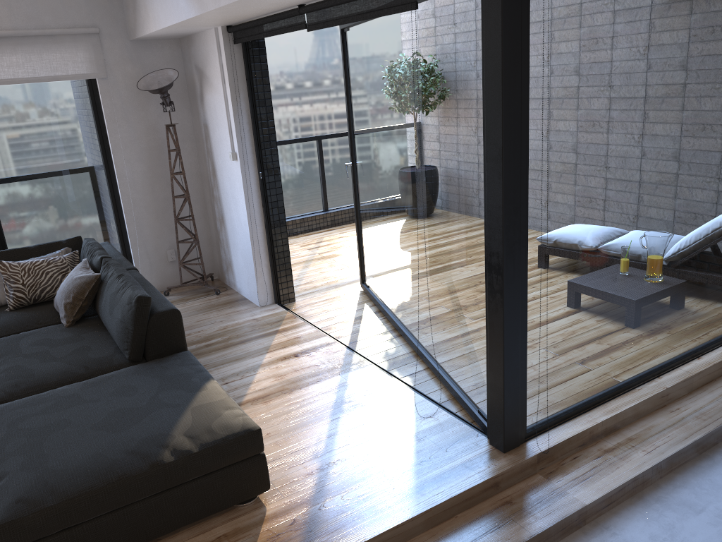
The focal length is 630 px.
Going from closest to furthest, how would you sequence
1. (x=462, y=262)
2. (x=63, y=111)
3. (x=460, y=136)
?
(x=460, y=136) → (x=462, y=262) → (x=63, y=111)

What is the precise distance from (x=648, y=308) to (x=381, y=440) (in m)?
1.54

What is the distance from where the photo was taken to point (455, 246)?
3.08 m

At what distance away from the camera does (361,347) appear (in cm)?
412

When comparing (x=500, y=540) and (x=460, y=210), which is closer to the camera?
(x=500, y=540)

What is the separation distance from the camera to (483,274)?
111 inches

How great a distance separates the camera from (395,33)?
347 cm

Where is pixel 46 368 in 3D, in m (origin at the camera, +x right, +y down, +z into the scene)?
(-1.61, 0.45, 3.19)

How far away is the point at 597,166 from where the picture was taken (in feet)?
9.10

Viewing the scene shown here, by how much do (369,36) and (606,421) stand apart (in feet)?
8.76

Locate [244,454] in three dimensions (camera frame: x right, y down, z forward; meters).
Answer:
(-0.47, 0.70, 2.53)

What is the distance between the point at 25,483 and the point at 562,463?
224 centimetres

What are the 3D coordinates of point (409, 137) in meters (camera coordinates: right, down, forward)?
(0.27, -0.80, 3.51)

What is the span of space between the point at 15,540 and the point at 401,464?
1.52m

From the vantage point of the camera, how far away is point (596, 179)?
2.79 m

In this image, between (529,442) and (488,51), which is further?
(529,442)

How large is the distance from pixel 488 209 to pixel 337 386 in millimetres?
1505

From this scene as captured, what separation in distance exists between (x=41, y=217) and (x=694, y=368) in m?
4.69

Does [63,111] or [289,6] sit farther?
[63,111]

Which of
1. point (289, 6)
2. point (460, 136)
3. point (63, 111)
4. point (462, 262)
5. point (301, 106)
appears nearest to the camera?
point (460, 136)

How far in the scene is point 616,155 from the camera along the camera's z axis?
2825 mm

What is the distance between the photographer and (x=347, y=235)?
6988 millimetres

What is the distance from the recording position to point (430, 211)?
3357 millimetres
